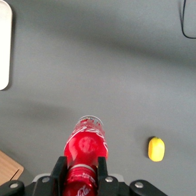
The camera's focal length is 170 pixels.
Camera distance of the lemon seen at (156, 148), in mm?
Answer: 547 mm
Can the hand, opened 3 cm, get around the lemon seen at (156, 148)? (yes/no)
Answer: no
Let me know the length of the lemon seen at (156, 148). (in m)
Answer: 0.082 m
